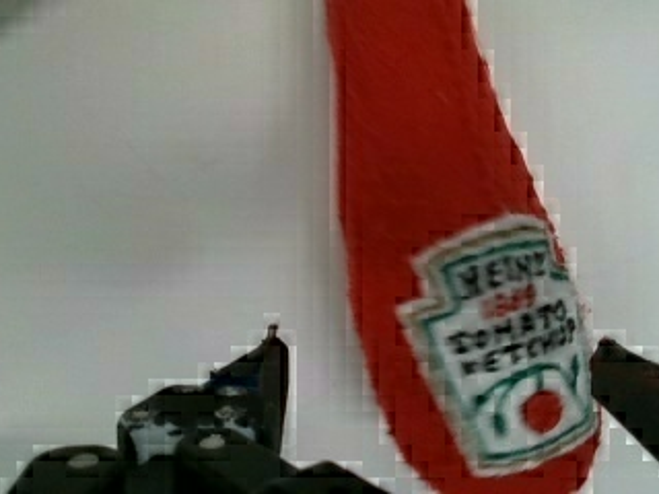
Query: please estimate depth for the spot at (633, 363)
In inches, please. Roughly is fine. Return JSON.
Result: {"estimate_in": 6}
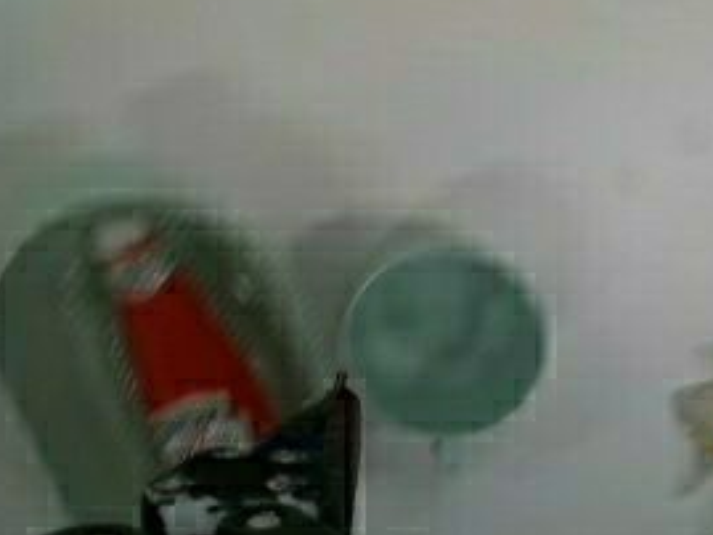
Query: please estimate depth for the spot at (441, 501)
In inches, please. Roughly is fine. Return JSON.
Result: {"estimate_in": 19}
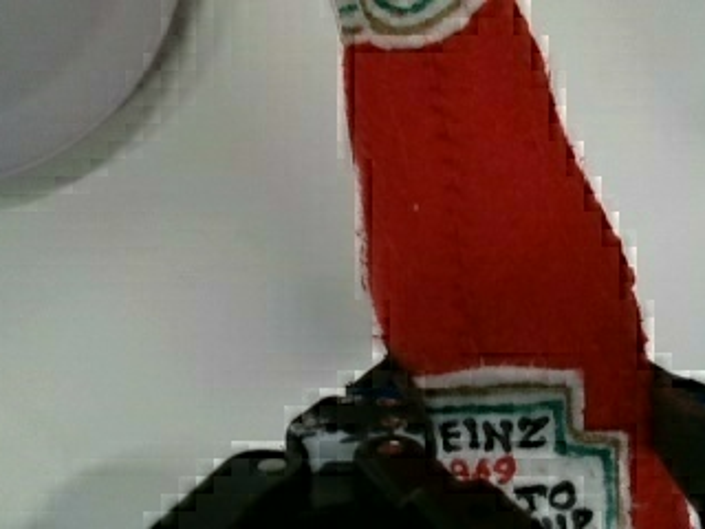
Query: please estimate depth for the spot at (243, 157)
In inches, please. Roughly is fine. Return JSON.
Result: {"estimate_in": 12}
